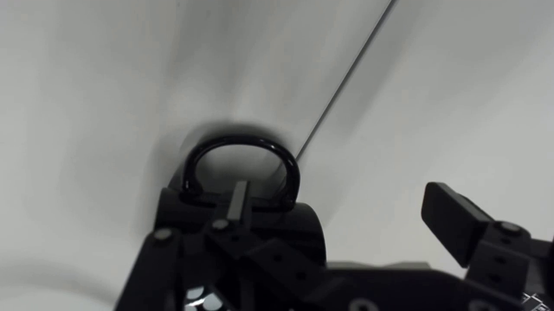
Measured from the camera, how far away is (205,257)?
0.362 feet

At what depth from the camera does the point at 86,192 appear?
8.64 inches

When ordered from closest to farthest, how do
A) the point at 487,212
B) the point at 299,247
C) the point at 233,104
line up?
1. the point at 299,247
2. the point at 233,104
3. the point at 487,212

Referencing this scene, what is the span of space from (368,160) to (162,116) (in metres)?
0.157

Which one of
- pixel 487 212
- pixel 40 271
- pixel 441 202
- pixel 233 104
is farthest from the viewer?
pixel 487 212

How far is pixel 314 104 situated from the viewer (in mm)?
220

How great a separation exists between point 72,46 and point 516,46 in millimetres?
291

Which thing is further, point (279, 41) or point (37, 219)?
point (37, 219)

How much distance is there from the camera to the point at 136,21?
176mm

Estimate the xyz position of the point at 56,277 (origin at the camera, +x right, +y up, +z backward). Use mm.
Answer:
(-173, -96, -250)

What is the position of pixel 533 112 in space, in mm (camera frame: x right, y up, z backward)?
(211, 35, -262)

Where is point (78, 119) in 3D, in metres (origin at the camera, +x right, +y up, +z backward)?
(-0.122, 0.022, -0.195)

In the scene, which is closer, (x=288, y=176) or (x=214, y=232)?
(x=214, y=232)

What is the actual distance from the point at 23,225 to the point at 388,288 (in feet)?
0.814

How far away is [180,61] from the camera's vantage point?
0.190 meters

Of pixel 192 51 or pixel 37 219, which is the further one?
pixel 37 219

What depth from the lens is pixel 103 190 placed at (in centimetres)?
22.1

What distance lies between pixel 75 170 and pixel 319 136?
0.168 m

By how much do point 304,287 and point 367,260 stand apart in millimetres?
255

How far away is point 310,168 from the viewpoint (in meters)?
0.245

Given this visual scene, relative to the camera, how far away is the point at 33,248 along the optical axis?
0.233m

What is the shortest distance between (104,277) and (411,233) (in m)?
0.275

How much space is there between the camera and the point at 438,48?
21.8 centimetres
